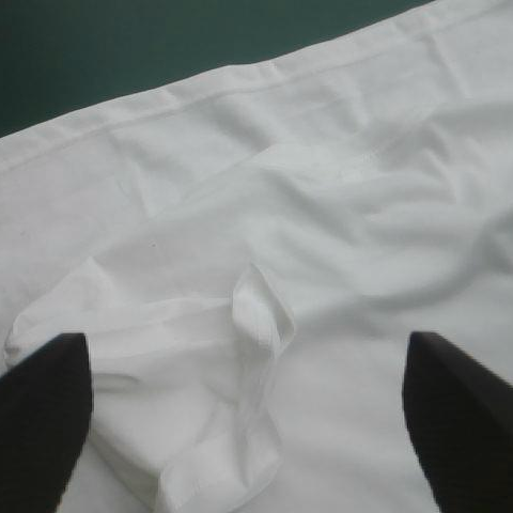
Is the gripper lined up with the bunched sleeve @ (176,331) to within 49 mm?

No.

Along the gripper's pointing direction, would the bunched sleeve @ (176,331) lie beyond a 100 mm advance?

Yes.

